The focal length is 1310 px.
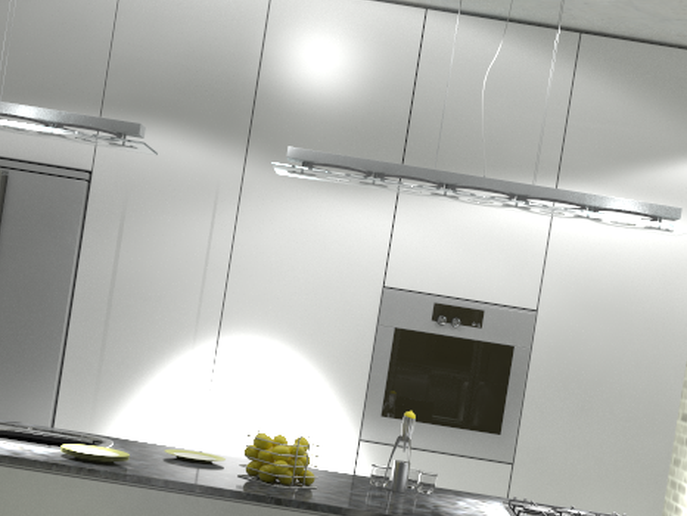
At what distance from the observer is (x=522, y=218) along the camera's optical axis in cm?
588

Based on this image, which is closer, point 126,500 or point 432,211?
point 126,500

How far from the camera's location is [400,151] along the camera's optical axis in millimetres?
5913

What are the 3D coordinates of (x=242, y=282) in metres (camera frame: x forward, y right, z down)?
(5.90, -0.45, 0.11)

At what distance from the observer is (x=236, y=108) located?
5935mm

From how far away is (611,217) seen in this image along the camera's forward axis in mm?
4537

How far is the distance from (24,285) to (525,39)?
2.50 m

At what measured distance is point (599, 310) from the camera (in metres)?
5.86

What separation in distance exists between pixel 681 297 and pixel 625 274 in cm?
27

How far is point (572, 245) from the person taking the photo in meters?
5.87

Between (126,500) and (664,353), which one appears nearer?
(126,500)

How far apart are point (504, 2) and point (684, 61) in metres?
0.89

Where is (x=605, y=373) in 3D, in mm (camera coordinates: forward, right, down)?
(5844, 1179, 521)

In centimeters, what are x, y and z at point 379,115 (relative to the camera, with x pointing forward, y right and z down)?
(592, 16, -64)

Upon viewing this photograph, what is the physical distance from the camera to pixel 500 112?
5.91 m

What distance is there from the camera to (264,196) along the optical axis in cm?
591

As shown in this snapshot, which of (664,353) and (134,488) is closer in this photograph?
(134,488)

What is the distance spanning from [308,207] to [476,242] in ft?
2.53

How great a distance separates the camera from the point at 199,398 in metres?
5.87

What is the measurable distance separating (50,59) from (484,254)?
2.13 meters

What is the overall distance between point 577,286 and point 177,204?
1834mm
